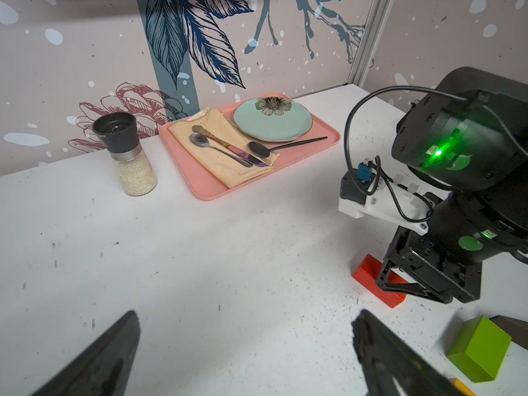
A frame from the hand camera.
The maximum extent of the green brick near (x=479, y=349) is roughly 6.7cm.
